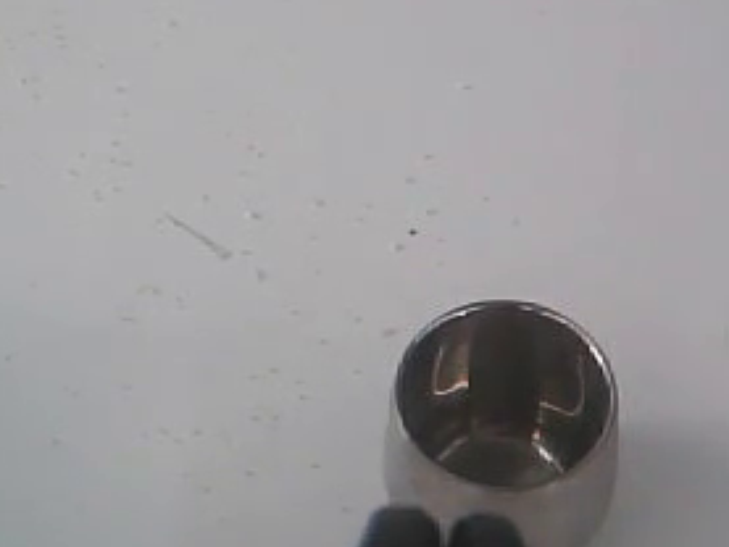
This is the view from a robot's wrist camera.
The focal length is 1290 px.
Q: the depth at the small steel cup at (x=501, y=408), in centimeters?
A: 43.4 centimeters
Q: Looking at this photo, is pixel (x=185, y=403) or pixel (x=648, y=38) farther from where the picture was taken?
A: Pixel (x=648, y=38)
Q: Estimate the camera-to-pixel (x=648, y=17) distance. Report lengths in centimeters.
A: 59.3 centimeters
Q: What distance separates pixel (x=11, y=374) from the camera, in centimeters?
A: 48.8 centimeters
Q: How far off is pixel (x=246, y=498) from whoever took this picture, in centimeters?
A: 44.9 centimeters
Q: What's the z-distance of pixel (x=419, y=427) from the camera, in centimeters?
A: 42.1 centimeters
